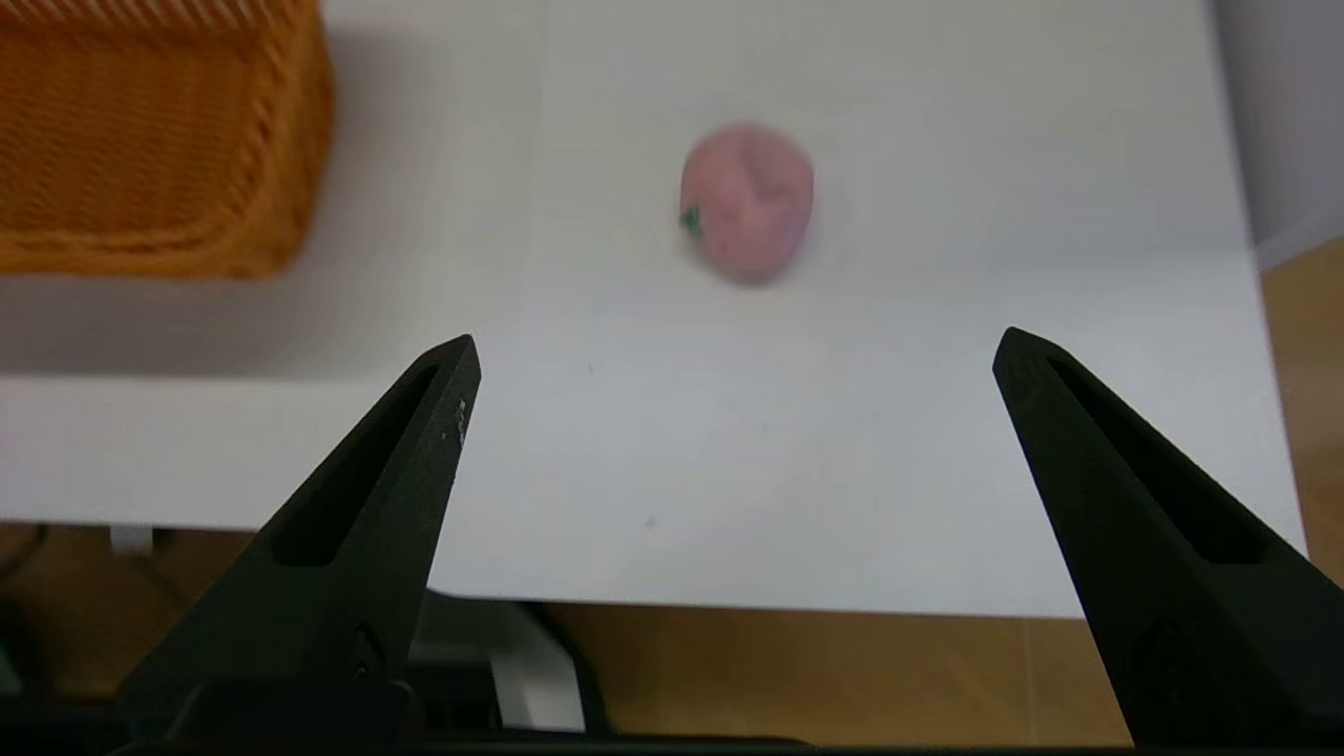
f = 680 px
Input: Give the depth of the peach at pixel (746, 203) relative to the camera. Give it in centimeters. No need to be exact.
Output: 28 centimeters
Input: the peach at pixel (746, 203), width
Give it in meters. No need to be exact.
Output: 0.06 meters
